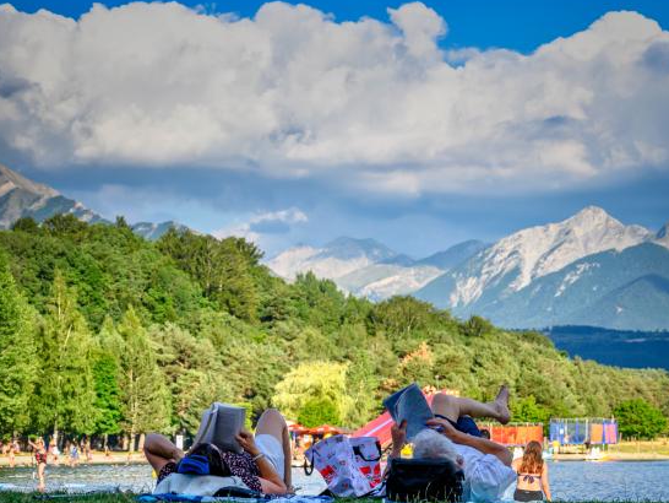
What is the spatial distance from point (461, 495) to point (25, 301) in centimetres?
6325

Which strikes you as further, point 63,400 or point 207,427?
point 63,400

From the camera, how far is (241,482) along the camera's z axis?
44.1 feet

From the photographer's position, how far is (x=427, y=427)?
13.7 m

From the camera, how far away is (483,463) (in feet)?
44.9

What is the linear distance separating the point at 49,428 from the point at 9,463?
18.2 meters

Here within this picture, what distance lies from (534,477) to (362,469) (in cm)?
294

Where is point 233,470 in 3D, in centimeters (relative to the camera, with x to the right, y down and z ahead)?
(-129, 279, 1347)

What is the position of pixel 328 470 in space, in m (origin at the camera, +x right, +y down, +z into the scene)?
(-0.08, 3.24, 15.64)

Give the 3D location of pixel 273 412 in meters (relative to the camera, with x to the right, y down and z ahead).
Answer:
(-0.88, 2.34, 15.38)

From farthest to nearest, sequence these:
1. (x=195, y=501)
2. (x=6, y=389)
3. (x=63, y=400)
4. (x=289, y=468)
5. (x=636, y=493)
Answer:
(x=63, y=400)
(x=6, y=389)
(x=636, y=493)
(x=289, y=468)
(x=195, y=501)

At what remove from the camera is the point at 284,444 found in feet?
49.6

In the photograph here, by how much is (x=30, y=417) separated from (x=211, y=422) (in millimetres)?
57787

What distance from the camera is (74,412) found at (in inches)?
2845

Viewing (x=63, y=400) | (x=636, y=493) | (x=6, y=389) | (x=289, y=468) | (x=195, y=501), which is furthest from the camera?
(x=63, y=400)

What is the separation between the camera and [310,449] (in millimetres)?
15802

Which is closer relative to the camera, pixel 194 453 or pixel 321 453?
pixel 194 453

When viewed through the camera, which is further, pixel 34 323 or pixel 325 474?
pixel 34 323

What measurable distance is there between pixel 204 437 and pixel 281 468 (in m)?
1.66

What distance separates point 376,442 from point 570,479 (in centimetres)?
4905

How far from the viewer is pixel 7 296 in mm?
59599

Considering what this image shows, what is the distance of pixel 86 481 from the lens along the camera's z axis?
43107 mm

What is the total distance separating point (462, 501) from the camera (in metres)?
13.4
